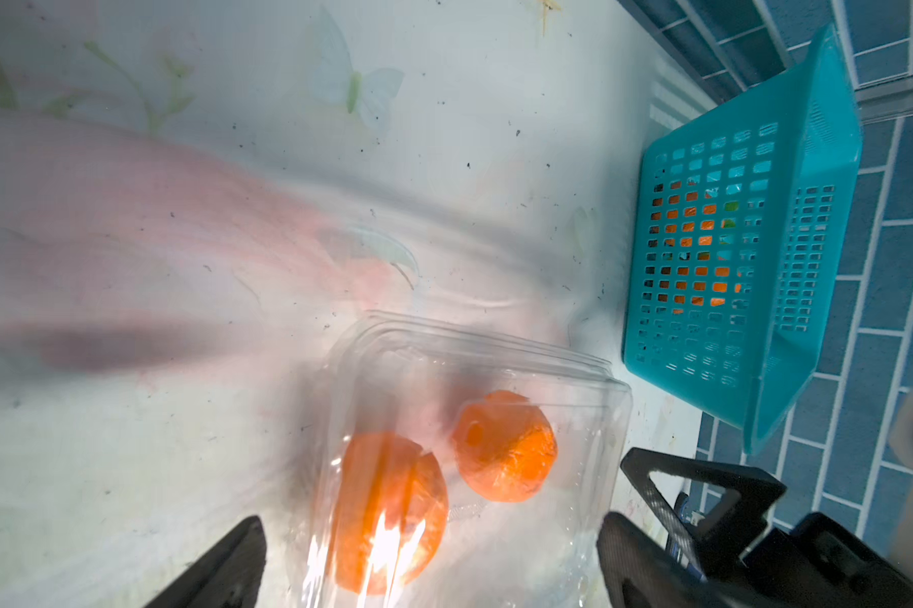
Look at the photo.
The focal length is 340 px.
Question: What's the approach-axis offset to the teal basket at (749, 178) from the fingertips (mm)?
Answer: 193 mm.

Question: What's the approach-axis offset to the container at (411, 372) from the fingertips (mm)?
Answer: 92 mm.

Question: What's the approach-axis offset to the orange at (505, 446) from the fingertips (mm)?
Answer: 79 mm.

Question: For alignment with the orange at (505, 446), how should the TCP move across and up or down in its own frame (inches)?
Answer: Right by 1.6 in and down by 2.1 in.

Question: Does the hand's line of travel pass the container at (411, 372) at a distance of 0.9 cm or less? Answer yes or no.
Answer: No.

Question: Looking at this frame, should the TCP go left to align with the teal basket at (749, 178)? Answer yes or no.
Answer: No.

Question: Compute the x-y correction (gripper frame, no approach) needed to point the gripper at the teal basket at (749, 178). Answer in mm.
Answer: Right by 221 mm and up by 67 mm.

